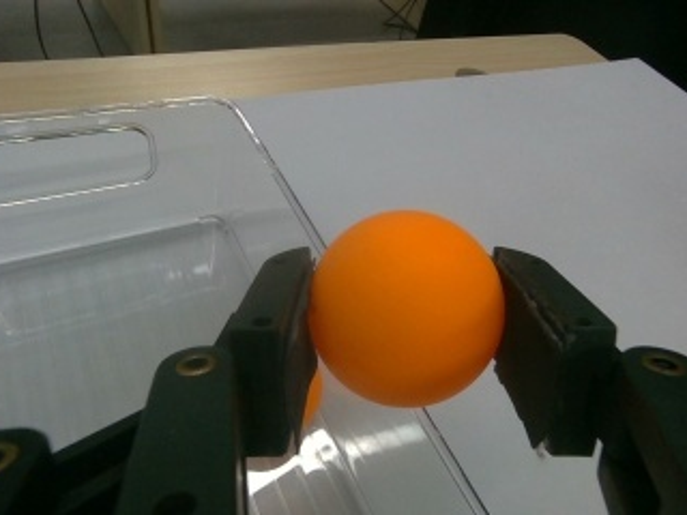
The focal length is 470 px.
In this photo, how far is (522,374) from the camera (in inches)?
3.15

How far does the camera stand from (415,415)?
13.7 cm

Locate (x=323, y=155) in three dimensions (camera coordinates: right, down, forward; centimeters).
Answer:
(-1.4, -7.0, 32.1)

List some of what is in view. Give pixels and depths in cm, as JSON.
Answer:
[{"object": "ball", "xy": [402, 310], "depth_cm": 7.5}]

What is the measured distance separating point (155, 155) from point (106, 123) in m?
0.03

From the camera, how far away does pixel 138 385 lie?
0.20 metres

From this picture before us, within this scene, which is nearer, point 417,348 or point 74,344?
point 417,348

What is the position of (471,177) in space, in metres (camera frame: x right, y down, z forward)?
(0.094, -0.059, 0.341)

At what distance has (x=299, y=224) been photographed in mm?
175

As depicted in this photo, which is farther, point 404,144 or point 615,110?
point 615,110

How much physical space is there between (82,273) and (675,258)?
384mm

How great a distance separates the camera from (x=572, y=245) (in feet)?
1.04

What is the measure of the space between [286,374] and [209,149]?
0.590 ft

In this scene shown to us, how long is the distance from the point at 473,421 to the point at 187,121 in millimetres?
192

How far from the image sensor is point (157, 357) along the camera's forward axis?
20.9 cm

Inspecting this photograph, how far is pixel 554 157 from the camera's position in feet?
1.26

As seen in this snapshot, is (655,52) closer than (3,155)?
No

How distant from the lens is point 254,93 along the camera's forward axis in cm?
38.6
